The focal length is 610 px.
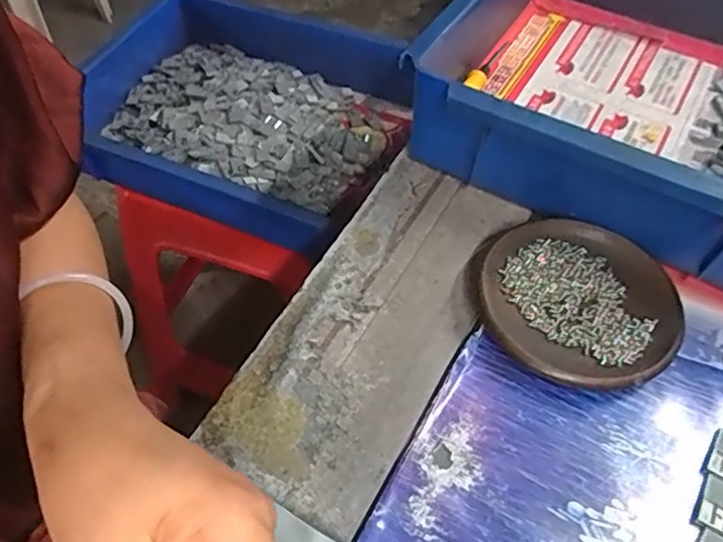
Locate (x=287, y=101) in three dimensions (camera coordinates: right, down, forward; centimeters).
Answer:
(-8.7, -19.2, 70.6)

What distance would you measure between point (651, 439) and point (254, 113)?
524 millimetres

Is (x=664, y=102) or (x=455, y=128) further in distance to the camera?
(x=664, y=102)

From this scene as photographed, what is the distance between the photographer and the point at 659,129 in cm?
47.7

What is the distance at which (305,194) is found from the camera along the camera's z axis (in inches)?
25.12

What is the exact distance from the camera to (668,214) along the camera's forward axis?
1.173 feet

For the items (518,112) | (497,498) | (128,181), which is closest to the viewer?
(497,498)

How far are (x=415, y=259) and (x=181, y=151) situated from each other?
36.4 centimetres

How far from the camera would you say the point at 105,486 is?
7.14 inches

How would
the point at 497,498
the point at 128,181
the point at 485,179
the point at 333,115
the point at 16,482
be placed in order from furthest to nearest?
the point at 333,115 → the point at 128,181 → the point at 485,179 → the point at 497,498 → the point at 16,482

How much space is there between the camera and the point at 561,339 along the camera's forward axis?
35.8 centimetres

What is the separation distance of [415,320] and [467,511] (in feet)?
0.372

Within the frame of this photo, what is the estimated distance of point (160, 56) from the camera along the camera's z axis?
2.519 feet

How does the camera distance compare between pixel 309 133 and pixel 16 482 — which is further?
pixel 309 133

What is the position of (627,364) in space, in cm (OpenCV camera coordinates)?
(14.3, 5.2, 34.5)

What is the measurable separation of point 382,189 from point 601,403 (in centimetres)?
19.6

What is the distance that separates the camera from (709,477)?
1.046 feet

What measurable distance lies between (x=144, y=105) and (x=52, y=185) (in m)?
0.458

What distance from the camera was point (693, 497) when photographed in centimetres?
31.4

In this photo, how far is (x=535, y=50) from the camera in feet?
1.770

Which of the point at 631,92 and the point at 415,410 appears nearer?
the point at 415,410

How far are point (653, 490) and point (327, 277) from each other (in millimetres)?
209

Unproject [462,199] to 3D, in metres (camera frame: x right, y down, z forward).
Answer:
(0.067, -0.048, 0.429)
